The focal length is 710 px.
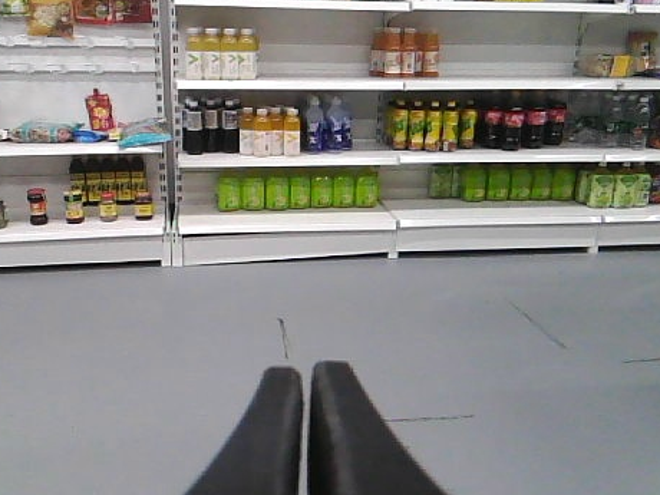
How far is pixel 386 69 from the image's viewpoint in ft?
9.44

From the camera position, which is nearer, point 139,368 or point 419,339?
point 139,368

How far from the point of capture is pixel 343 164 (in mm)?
2825

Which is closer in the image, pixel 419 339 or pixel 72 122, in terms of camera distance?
pixel 419 339

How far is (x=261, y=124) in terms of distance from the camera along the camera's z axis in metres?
2.74

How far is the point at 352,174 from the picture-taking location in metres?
3.01

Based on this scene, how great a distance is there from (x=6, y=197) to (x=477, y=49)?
6.858ft

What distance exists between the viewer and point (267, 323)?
2312mm

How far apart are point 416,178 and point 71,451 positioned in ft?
6.71

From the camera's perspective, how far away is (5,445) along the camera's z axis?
1.65 m

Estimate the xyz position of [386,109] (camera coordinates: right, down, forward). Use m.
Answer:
(0.244, -0.593, 3.051)

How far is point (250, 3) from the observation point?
8.443ft

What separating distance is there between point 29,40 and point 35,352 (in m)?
1.31

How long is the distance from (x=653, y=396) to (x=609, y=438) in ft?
0.94

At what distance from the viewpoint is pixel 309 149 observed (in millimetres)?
2866

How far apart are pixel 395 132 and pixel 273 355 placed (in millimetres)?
1237

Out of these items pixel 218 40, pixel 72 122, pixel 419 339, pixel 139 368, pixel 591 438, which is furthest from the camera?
pixel 72 122

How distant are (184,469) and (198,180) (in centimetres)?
167.0

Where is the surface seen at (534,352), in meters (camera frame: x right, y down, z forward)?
(0.623, 0.320, 2.202)

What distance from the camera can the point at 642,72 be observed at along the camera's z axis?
3150 mm

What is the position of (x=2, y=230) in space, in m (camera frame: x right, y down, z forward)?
(-1.239, -0.065, 2.659)

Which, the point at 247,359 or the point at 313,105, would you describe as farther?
the point at 313,105

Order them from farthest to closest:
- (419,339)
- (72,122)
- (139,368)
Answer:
(72,122) > (419,339) > (139,368)
